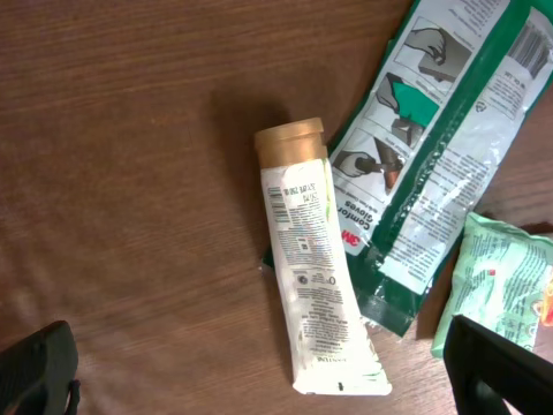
<question>the depth at the spot at 101,201? No need to be exact.</question>
<answer>It's about 0.27 metres away.</answer>
<question>What depth does the camera see the spot at 303,82 at? No need to be exact.</question>
<answer>About 0.29 metres from the camera.</answer>
<question>I need to know which of the spot at 479,60 and the spot at 479,360 is farther from the camera.</question>
<answer>The spot at 479,60 lies farther out.</answer>
<question>Tell me if the spot at 424,84 is nearer to the camera than 0.6 metres.</question>
<answer>Yes.</answer>
<question>please estimate depth for the spot at 346,144
No need to be exact.</question>
<answer>0.29 metres from the camera.</answer>
<question>Compute the depth of the spot at 519,102 in camera coordinates. No need to be exact.</question>
<answer>Approximately 0.31 metres.</answer>
<question>How far apart, point to point, are the spot at 346,144 and the spot at 101,201? No need to be exact.</question>
<answer>About 0.19 metres apart.</answer>
